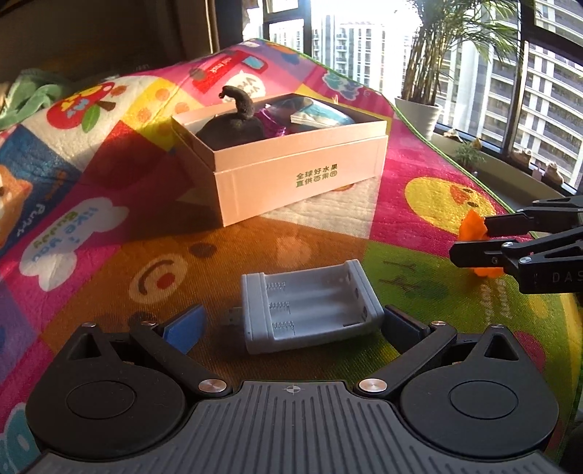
the grey battery charger major axis length (cm):
7.2
real distance the grey battery charger located at (309,305) to the colourful play mat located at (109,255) (cm):
18.5
the grey battery charger observed depth (cm):
14.7
